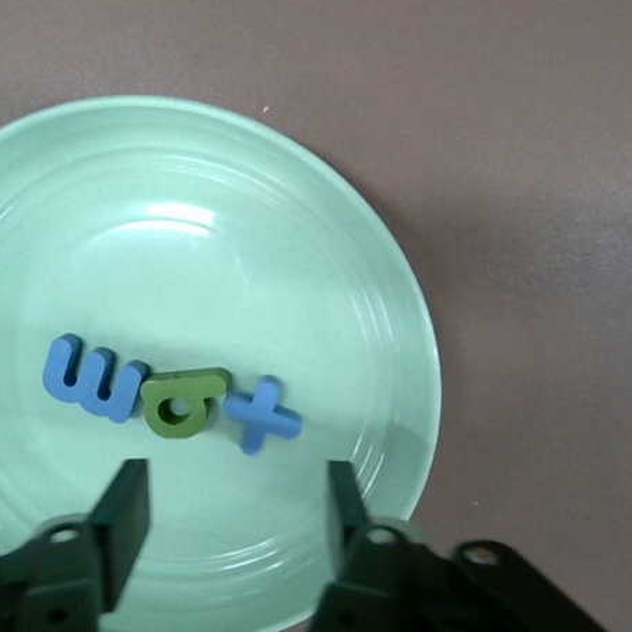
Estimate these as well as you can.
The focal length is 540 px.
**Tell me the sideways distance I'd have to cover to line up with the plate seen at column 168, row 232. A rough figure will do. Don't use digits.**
twenty-six millimetres left

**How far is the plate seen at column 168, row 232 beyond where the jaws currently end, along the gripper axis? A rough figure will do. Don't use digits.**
thirty-eight millimetres

